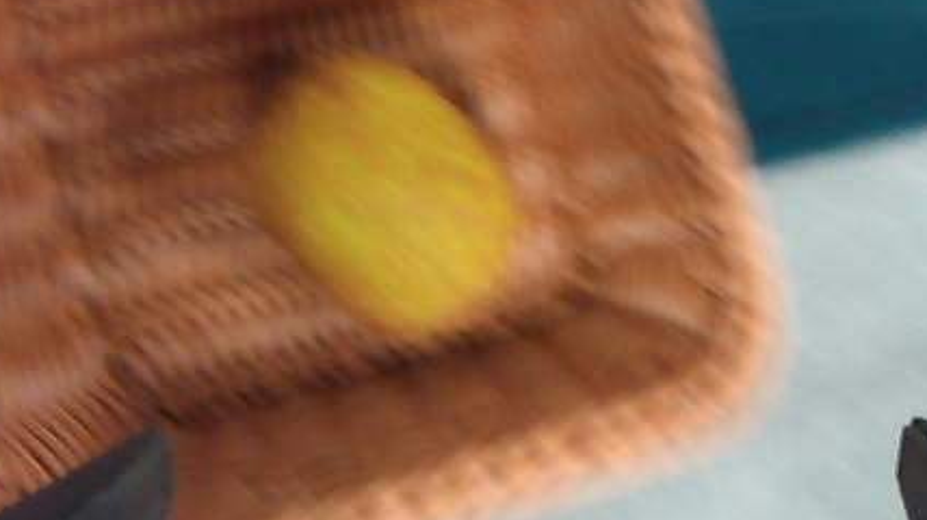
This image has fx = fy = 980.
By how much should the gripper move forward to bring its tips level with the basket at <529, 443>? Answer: 8.5 cm
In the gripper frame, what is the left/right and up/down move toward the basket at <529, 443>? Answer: Left 0.3 cm, then down 5.5 cm
